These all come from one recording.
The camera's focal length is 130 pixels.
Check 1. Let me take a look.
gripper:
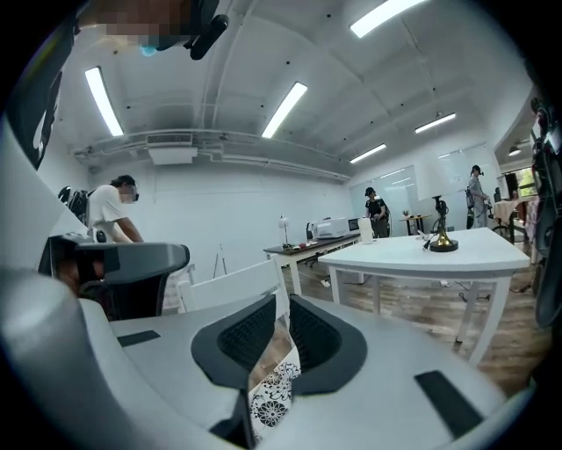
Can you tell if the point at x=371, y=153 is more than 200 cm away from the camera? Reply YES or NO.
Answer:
YES
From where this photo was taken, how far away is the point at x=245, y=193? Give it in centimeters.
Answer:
314
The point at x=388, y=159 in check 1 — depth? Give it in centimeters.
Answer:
358
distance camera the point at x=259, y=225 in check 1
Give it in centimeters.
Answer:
322
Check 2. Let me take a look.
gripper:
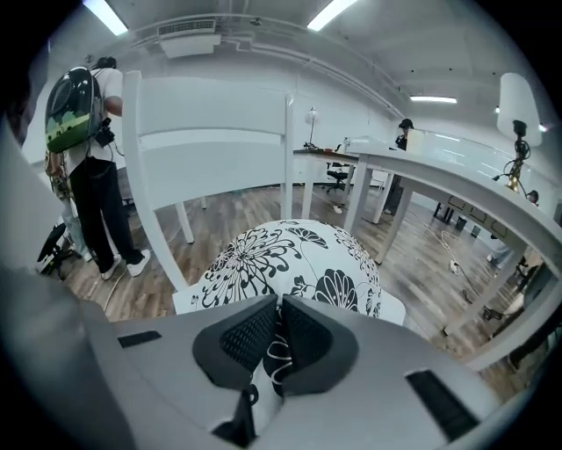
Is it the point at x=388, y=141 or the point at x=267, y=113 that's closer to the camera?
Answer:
point at x=267, y=113
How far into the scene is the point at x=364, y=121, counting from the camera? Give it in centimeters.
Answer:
286
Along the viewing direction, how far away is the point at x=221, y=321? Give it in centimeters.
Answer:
7
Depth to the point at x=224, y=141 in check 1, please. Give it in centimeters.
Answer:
242
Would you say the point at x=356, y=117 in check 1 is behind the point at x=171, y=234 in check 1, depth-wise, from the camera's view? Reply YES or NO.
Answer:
YES
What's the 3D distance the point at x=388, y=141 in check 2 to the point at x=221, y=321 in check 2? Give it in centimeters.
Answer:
603
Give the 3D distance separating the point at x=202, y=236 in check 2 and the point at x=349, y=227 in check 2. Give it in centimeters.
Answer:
116
